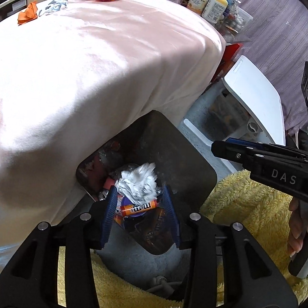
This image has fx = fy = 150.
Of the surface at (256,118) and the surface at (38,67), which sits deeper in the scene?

the surface at (256,118)

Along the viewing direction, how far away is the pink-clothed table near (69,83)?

70 mm

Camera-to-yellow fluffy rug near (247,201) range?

271 mm

